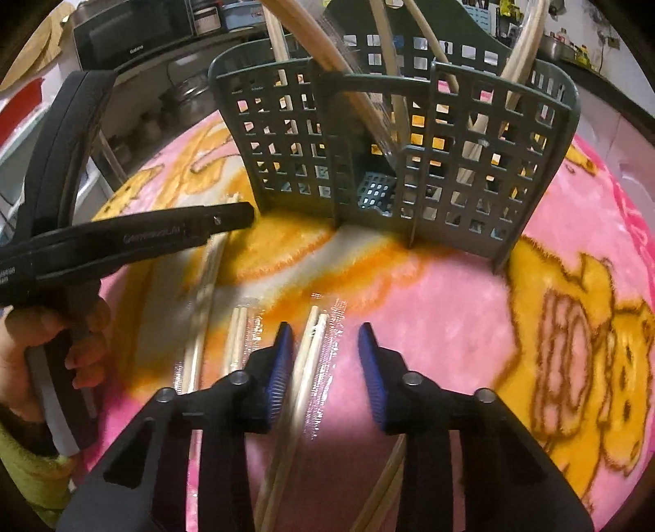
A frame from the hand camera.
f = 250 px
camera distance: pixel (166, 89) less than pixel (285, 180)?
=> No.
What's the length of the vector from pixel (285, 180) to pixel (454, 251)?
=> 12 cm.
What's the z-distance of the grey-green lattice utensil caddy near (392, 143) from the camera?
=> 12 cm.
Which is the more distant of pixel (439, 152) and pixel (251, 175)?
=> Pixel (251, 175).
